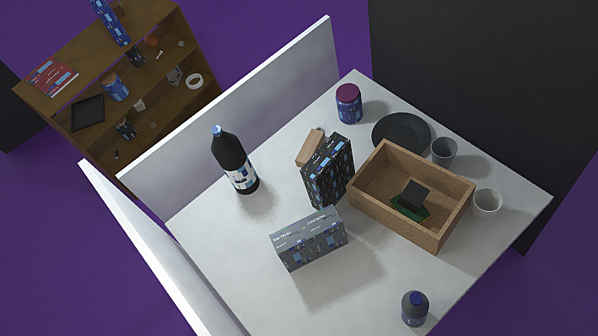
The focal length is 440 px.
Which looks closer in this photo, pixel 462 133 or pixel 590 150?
pixel 590 150

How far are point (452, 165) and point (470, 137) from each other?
25.1 centimetres

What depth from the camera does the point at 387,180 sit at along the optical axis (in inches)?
54.89

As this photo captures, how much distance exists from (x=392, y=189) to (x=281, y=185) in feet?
1.196

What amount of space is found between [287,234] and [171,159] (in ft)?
1.753

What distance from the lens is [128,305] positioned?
2.062 metres

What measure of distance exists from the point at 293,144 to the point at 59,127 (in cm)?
102.5

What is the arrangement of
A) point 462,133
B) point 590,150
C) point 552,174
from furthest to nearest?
point 462,133 → point 552,174 → point 590,150

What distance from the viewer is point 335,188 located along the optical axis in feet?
4.331

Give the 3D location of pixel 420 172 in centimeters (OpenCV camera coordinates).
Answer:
(36.9, 1.3, 132.7)

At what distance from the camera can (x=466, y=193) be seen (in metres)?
1.196

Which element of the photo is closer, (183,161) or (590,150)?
(590,150)

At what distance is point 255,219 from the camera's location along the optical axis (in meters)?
1.412

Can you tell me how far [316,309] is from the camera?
48.26 inches

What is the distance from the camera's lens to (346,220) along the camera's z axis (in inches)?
53.21

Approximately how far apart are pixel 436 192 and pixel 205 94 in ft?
5.765

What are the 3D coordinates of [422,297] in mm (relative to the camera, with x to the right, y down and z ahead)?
(299, 314, 1058)

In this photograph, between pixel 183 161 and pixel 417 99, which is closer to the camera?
pixel 183 161

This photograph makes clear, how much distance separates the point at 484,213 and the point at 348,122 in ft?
1.795

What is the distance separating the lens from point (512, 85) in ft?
4.098

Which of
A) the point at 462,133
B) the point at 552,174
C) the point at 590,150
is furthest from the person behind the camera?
the point at 462,133

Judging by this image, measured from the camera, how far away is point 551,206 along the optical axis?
4.841ft

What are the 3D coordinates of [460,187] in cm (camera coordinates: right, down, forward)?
(46.0, 5.4, 124.3)
